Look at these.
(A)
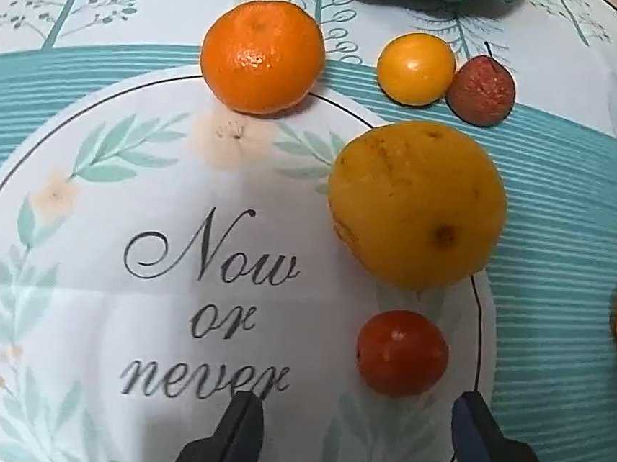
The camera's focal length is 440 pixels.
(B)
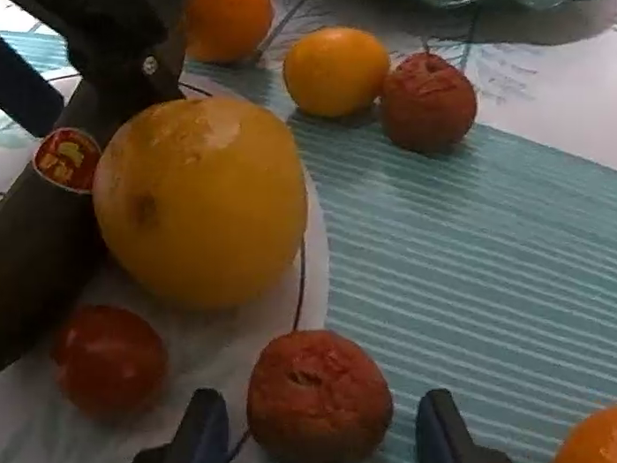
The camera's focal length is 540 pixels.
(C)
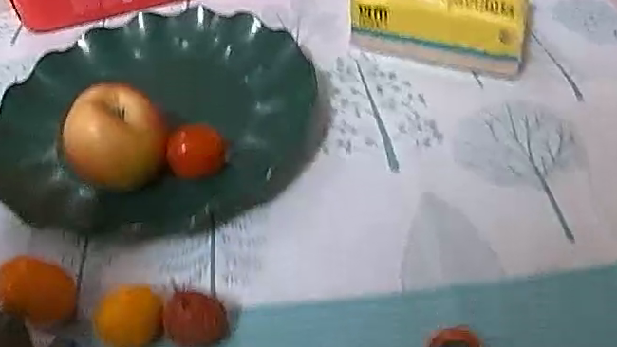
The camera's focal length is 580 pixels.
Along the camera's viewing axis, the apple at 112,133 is 13.0 inches out.
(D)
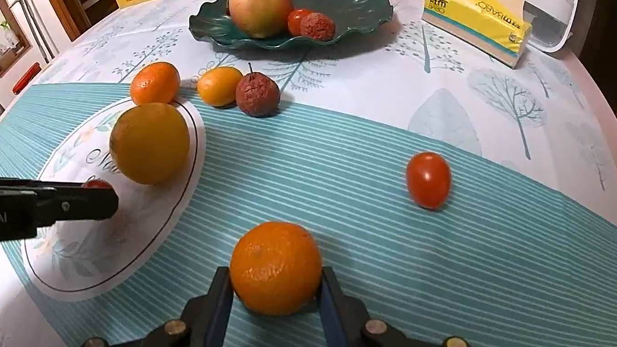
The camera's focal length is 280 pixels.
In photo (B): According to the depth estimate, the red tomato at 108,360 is 4.5 inches from the camera.
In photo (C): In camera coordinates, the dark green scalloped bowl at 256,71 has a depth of 17.0 inches.
